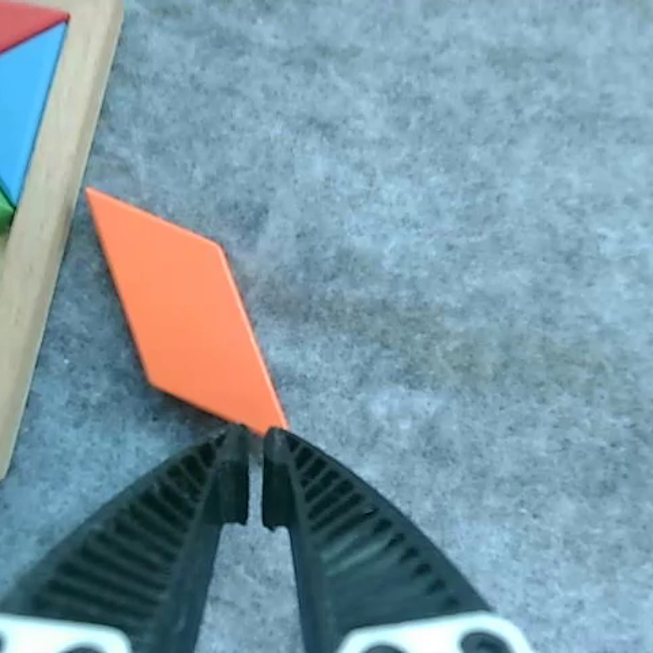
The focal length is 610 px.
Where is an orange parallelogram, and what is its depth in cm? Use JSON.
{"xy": [199, 353], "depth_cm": 13.4}
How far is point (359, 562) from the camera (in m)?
0.087
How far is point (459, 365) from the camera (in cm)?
14.9
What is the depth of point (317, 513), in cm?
10.1
